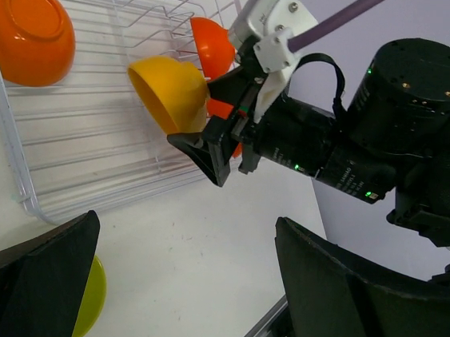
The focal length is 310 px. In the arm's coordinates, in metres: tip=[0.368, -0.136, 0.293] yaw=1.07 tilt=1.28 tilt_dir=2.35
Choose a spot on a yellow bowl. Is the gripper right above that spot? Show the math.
Yellow bowl: pixel (172, 91)
Spot straight below the gripper: (22, 250)
Error right in the picture: about 0.063 m
Error up in the picture: about 0.146 m
Picture right, in the arm's axes = (cos(yaw), sin(yaw)) = (cos(1.07), sin(1.07)) = (0.480, 0.877)
Picture up, in the arm's axes = (-sin(yaw), cos(yaw)) = (-0.877, 0.480)
Move = error right * picture right + error up * picture up = 0.063 * (0.480, 0.877) + 0.146 * (-0.877, 0.480) = (-0.098, 0.125) m
New position = tip + move = (0.368, -0.136) + (-0.098, 0.125) = (0.270, -0.011) m
Length of the move = sqrt((-0.098)^2 + 0.125^2) = 0.159 m
Lined up (within 0.02 m)? 0.159 >= 0.02, so no
